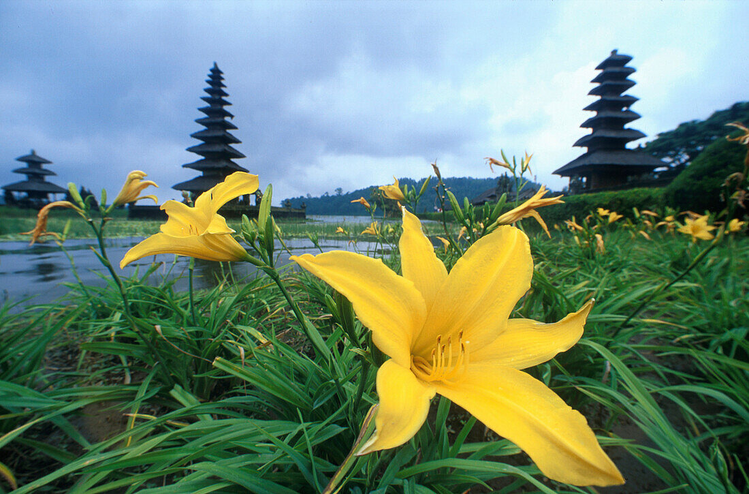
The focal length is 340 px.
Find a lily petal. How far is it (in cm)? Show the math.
Location: (534, 424)
Opposite edges: (466, 375), (620, 484)
Size in the image = sqrt((620 - 466)^2 + (484 - 375)^2) = 189 px
Physical size: about 6.1 cm
Depth = focal length * physical size / size in the image = 340 * 6.1 / 189 = 11.0 cm
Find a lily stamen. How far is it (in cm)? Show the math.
Location: (442, 361)
Opposite edges: (417, 375), (467, 350)
Size in the image = sqrt((467 - 417)^2 + (375 - 350)^2) = 56 px
Physical size: about 1.9 cm
Depth = focal length * physical size / size in the image = 340 * 1.9 / 56 = 11.5 cm
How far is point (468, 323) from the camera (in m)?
0.119
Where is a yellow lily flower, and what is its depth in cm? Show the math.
Location: (466, 348)
Opposite edges: (333, 251), (621, 483)
Size in the image = sqrt((621 - 333)^2 + (483 - 251)^2) = 370 px
Physical size: about 12.4 cm
Depth = focal length * physical size / size in the image = 340 * 12.4 / 370 = 11.4 cm
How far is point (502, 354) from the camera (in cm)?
11.8
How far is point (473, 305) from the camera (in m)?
0.119
